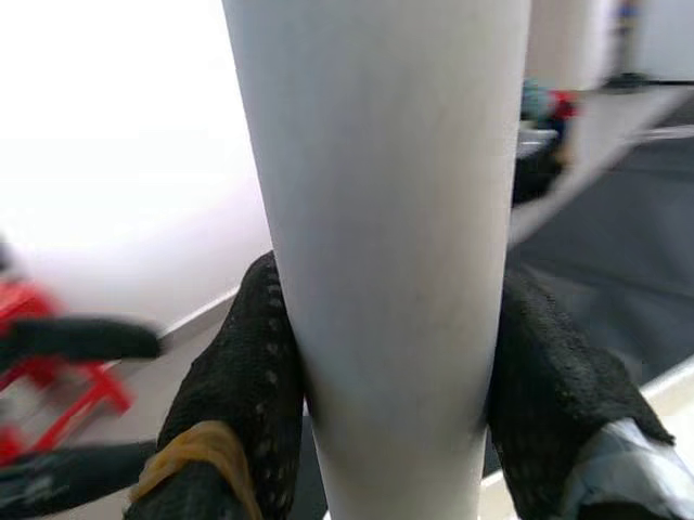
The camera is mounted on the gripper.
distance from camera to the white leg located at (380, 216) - 5.3 centimeters.
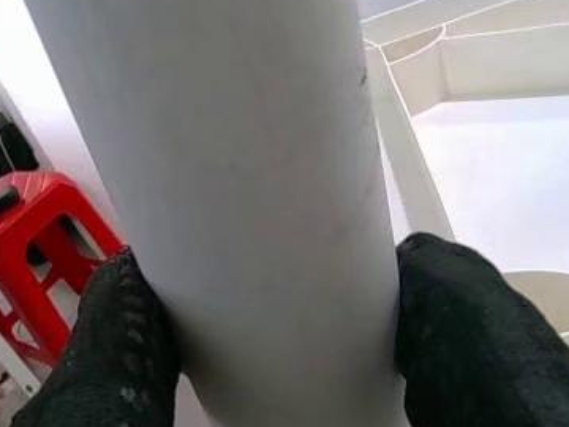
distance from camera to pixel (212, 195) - 6.7 centimeters.
